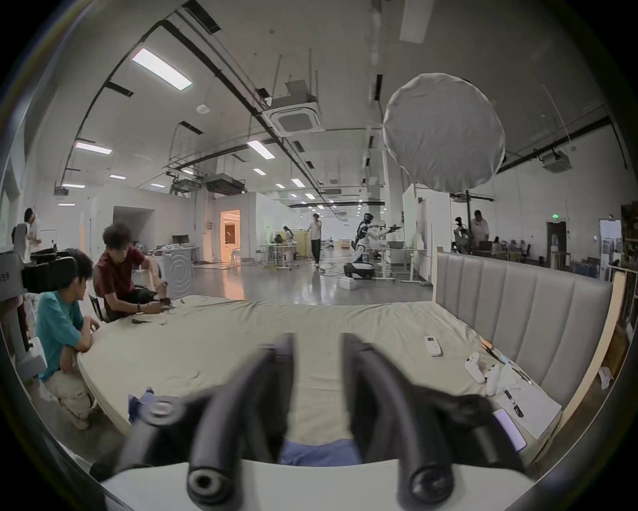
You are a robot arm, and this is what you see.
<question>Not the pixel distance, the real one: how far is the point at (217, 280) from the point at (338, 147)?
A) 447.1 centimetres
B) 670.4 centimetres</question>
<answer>B) 670.4 centimetres</answer>
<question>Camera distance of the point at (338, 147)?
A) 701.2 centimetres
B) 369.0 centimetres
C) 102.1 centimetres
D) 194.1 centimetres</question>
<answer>A) 701.2 centimetres</answer>
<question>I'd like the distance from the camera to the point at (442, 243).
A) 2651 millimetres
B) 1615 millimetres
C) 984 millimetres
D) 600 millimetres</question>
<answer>A) 2651 millimetres</answer>
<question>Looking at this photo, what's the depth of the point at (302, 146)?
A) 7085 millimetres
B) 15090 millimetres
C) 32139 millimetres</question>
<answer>A) 7085 millimetres</answer>
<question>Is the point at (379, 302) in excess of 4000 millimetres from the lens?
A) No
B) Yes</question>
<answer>A) No</answer>
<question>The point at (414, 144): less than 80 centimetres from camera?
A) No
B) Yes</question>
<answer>A) No</answer>
